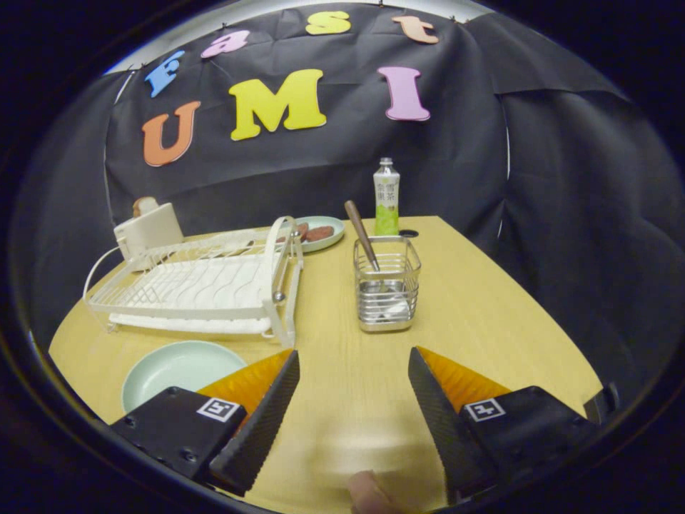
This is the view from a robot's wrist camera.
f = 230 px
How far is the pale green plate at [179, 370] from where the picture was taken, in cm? around 19.4 centimeters
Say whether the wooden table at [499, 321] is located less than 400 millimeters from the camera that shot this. yes
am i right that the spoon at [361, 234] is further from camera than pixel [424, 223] no
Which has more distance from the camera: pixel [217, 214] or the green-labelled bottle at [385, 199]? pixel [217, 214]
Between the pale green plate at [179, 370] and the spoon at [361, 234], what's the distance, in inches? around 12.5 inches
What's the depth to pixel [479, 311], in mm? around 275 millimeters
